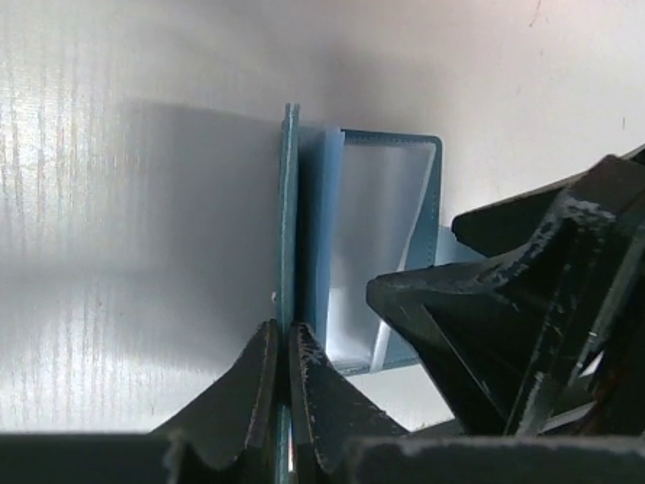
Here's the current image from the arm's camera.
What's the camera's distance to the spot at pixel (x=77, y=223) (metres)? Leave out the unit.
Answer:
0.168
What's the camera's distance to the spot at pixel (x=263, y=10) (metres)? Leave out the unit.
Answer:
0.195
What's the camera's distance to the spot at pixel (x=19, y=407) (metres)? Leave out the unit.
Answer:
0.165
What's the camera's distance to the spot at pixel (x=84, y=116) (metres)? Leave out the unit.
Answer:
0.164
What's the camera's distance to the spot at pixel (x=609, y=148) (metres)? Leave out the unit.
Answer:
0.355
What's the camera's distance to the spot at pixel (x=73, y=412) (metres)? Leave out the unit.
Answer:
0.176
